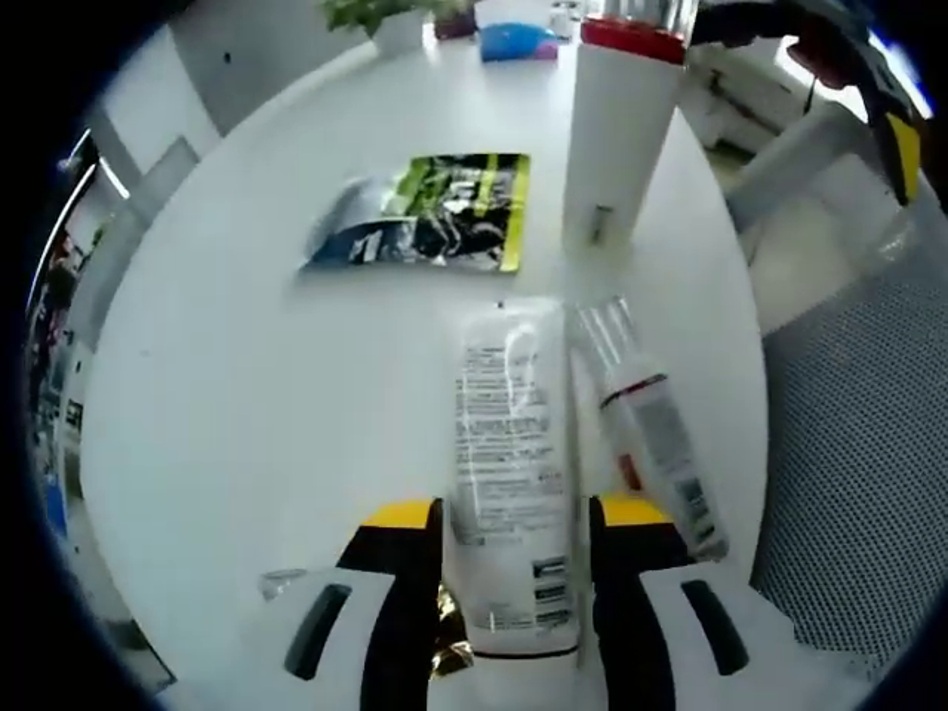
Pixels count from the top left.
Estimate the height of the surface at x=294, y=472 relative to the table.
Its height is 0.0 cm.
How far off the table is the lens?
It's 13.8 cm up.
